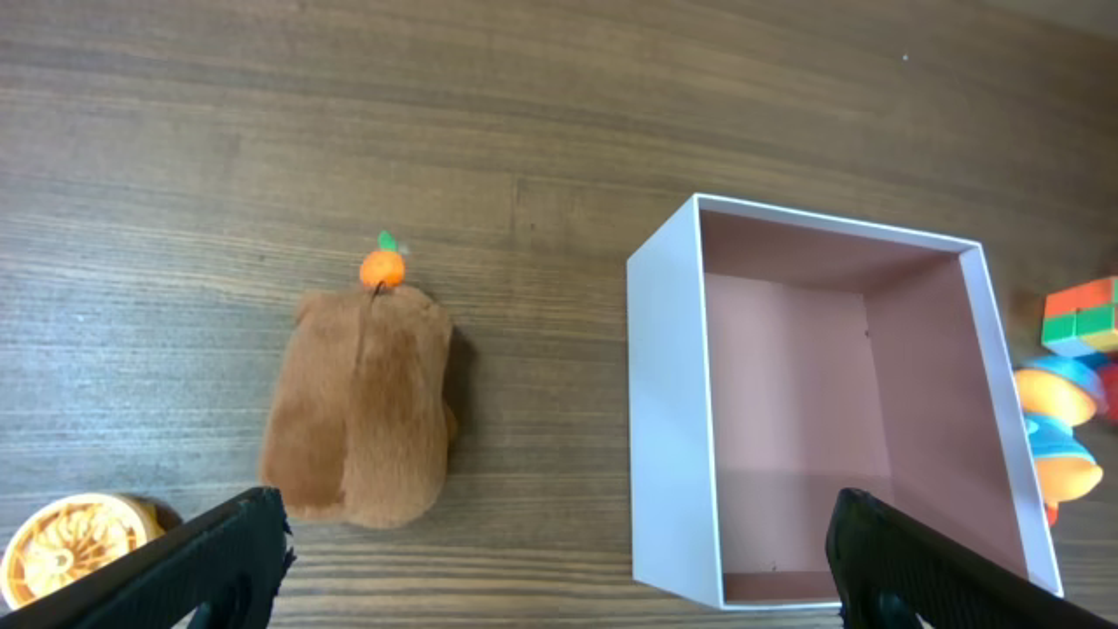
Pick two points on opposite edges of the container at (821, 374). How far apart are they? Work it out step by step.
Real size ≈ 21.1 cm
Edges: (631, 404), (1015, 396)
Size in pixels = √((1015 − 631)² + (404 − 396)²) = 384 px
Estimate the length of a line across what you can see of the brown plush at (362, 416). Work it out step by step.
Real size ≈ 9.9 cm
Edges: (345, 519), (384, 290)
Size in pixels = √((384 − 345)² + (519 − 290)²) = 232 px
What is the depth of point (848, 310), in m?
0.404
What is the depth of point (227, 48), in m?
0.339
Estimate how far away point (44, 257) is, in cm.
28.0
